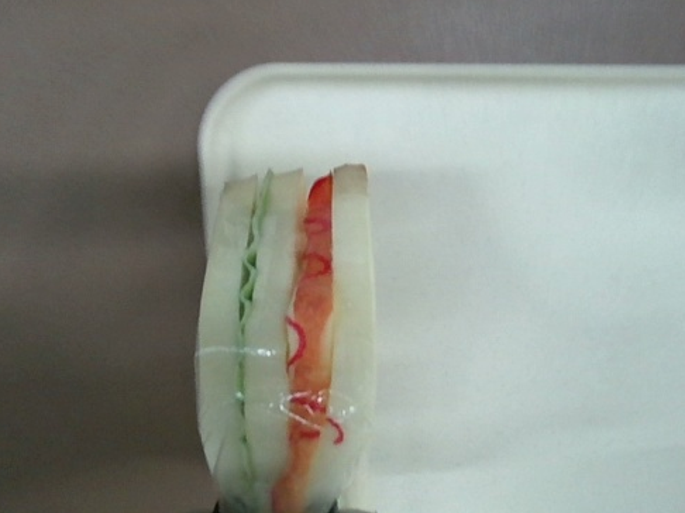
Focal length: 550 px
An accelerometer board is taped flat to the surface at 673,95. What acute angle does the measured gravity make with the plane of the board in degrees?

88

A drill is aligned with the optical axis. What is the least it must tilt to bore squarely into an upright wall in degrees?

76

